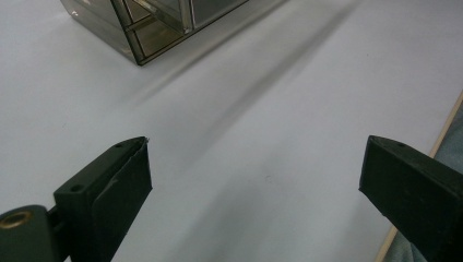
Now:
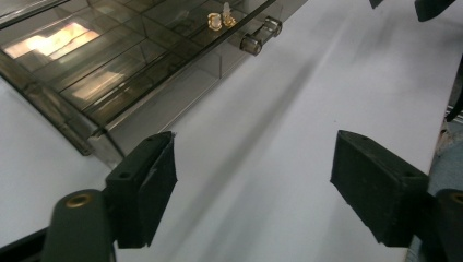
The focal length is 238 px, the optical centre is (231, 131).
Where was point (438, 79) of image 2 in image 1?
out of view
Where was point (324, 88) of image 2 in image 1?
[360, 30]
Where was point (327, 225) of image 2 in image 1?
[356, 133]
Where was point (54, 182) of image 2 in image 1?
[112, 84]
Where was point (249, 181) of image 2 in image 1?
[285, 95]
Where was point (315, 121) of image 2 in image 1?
[348, 55]
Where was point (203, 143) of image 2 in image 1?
[243, 65]
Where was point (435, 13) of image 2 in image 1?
moved
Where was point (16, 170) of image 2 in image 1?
[82, 74]
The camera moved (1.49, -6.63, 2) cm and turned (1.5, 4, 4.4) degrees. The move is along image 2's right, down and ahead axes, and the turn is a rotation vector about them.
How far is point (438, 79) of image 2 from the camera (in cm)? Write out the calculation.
Match in image 1: out of view, so can't triangulate
Estimated depth ≈ 24.9 cm
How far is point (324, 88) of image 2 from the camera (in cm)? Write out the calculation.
Match in image 1: (360, 30)
Lens distortion: small
Without the rotation = (360, 30) rotated by (-1.5, -4, -4.4) degrees = (331, 32)
Disparity in y = 32 − 88 = -56 px
Pixels from centre = 32 − 131 = -99 px
Depth = (focal length × move down − pixels from centre × move ahead) ÷ disparity = (238 × (-6.63) − (-99) × 2) ÷ (-56) = (-1577.94 − (-198)) ÷ (-56) = -1379.94 ÷ (-56) = 24.6 cm
